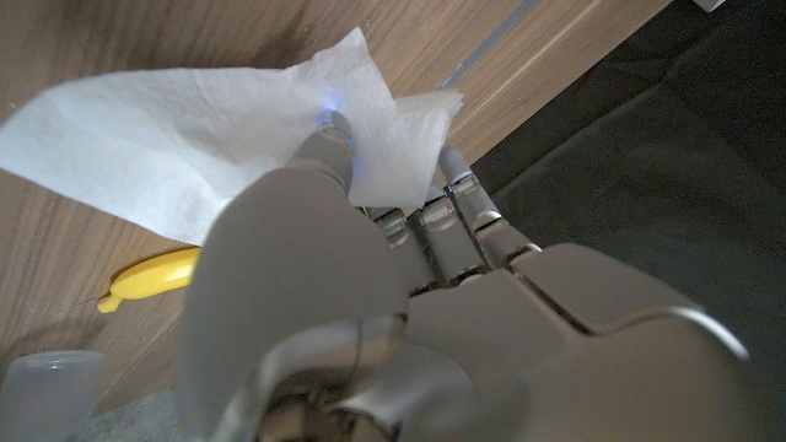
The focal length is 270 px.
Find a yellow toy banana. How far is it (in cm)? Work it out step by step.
Pixel: (160, 275)
Edges: (142, 261), (154, 295)
Size in the image = √((154 − 142)² + (295 − 261)²) = 36 px
True size ≈ 3.4 cm
Depth = focal length × true size / size in the image = 270 × 3.4 / 36 = 25.5 cm
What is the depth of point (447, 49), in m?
0.246
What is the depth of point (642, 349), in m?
0.049
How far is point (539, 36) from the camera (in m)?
0.299
